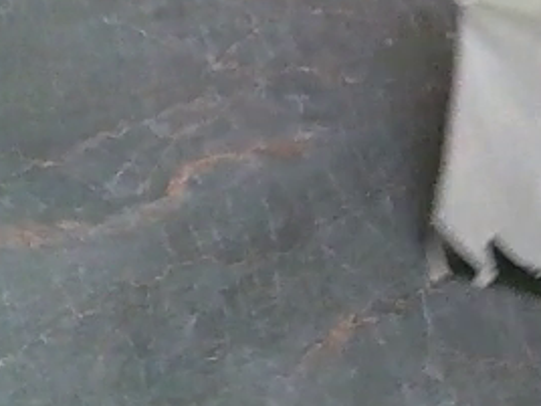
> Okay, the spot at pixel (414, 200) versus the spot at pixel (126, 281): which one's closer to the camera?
The spot at pixel (126, 281).
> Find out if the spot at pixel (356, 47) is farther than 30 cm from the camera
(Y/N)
Y.
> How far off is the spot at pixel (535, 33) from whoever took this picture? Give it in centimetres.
~36.6 cm.
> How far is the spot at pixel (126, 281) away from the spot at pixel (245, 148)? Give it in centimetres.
~9.0 cm.
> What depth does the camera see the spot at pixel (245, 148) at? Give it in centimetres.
~40.3 cm.
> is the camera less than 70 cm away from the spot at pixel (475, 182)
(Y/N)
Y.
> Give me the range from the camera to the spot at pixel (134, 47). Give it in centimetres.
~38.2 cm.
